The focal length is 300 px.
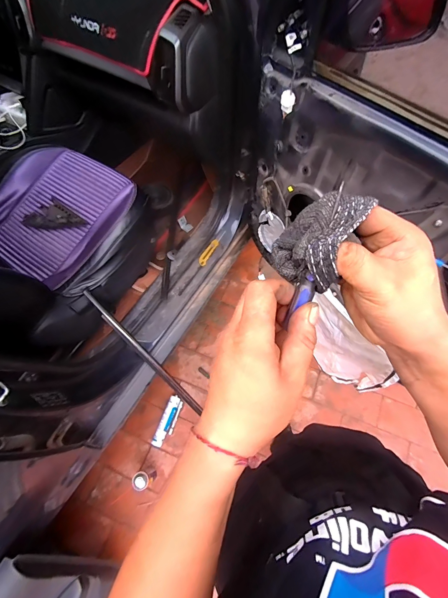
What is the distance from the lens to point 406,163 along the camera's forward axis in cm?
57.6

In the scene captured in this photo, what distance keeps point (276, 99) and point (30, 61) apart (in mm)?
798

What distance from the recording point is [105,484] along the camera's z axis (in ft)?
4.160

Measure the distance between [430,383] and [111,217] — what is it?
947 millimetres

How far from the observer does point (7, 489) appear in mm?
1003

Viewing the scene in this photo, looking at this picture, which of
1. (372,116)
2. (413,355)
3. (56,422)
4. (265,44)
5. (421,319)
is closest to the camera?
(421,319)

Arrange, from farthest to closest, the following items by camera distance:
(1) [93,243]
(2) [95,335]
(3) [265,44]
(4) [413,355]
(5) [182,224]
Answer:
(5) [182,224] > (2) [95,335] > (1) [93,243] > (3) [265,44] > (4) [413,355]

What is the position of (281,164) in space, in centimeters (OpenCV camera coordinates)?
(15.7, -37.0, 82.9)

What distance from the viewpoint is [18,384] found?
0.655 metres

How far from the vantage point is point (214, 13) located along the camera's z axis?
2.245 ft

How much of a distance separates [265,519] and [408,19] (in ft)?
4.881

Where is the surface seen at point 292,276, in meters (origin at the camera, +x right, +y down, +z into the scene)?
(0.056, -0.018, 0.247)

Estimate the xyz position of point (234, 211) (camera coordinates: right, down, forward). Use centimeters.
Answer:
(4.2, -35.4, 122.4)

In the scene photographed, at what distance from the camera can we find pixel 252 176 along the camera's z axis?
957mm

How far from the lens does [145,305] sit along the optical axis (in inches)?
43.18

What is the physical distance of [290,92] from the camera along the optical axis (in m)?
0.671

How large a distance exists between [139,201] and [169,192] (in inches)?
16.15

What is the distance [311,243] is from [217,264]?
3.334ft

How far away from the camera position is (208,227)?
1250 mm

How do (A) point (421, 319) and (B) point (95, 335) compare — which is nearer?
(A) point (421, 319)

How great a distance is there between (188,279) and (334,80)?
77.1cm

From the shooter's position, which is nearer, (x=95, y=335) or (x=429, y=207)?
(x=429, y=207)

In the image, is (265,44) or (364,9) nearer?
(265,44)
